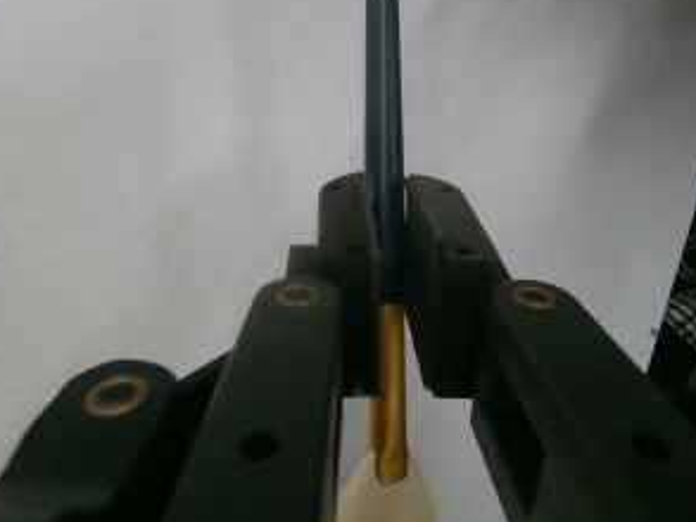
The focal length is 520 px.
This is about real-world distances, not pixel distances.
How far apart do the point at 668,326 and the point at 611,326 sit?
0.343 feet

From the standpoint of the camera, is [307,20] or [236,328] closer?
[236,328]

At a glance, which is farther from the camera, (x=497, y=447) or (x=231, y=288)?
(x=231, y=288)

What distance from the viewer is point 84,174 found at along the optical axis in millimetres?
162

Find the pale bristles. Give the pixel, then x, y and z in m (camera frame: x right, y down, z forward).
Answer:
(383, 518), at (0.007, 0.050, 0.100)

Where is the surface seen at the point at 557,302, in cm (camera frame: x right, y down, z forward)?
(3.2, 0.6, 7.8)

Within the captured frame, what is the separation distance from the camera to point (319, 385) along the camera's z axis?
6.3 centimetres

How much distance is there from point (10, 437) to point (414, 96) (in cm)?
16.6

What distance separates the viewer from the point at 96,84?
172 millimetres

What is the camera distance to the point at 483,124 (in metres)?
0.19

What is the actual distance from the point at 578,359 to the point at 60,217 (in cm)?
15.0

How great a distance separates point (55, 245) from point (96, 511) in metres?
0.13

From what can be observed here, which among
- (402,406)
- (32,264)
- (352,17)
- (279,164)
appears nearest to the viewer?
(402,406)

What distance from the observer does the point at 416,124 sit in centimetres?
18.6

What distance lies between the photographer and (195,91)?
0.18 metres

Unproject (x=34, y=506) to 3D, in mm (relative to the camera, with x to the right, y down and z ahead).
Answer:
(-28, 22, 46)

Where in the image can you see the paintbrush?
[383,126]

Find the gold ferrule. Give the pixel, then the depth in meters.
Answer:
(390, 385), 0.100 meters

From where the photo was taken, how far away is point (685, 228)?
0.19 m

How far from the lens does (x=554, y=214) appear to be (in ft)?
0.60
